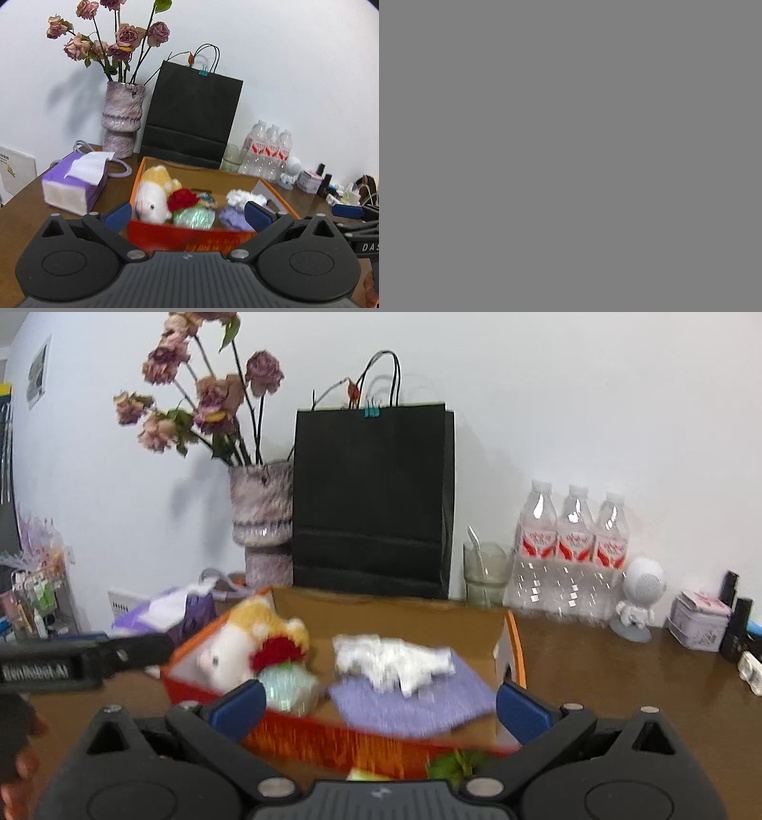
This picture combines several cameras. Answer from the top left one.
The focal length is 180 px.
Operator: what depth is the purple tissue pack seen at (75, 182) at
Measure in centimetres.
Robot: 25.4 cm.
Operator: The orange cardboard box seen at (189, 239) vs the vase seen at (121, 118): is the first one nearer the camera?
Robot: Yes.
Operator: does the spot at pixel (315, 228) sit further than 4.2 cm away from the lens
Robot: Yes.
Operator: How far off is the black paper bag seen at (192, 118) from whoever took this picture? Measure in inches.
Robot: 20.2 in.
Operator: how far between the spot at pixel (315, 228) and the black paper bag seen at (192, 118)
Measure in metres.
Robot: 0.473 m.
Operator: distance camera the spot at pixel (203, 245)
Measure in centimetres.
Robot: 24.7 cm.
